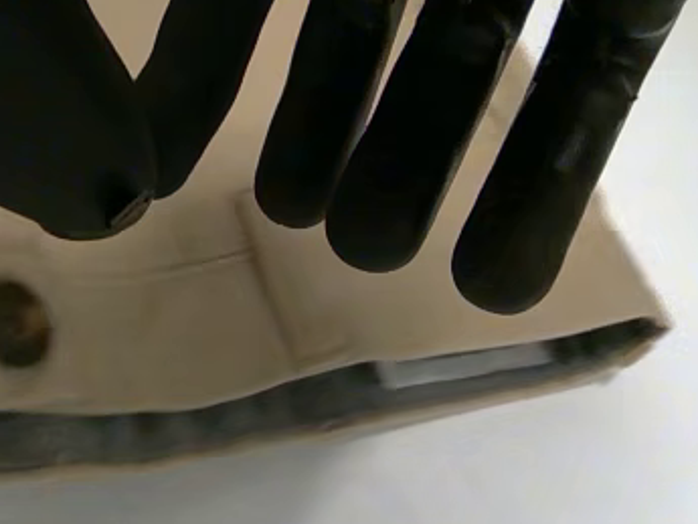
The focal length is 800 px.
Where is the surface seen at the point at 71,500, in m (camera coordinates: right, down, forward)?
(-0.064, 0.055, 0.176)

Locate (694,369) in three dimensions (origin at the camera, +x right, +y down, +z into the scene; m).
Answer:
(0.134, 0.042, 0.326)

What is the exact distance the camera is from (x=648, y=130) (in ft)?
1.38

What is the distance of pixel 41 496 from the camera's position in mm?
174

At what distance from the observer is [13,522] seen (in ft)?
0.55

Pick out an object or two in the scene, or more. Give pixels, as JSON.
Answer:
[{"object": "dark brown button", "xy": [11, 322]}, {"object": "grey lining strip", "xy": [128, 427]}]

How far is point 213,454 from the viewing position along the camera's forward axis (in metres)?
0.20

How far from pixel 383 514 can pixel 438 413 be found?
4.0 centimetres

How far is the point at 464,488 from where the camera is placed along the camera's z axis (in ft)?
0.77

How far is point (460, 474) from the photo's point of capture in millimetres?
238

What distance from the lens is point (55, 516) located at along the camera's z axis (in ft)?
0.57

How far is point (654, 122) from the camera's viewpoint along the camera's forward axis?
1.404ft
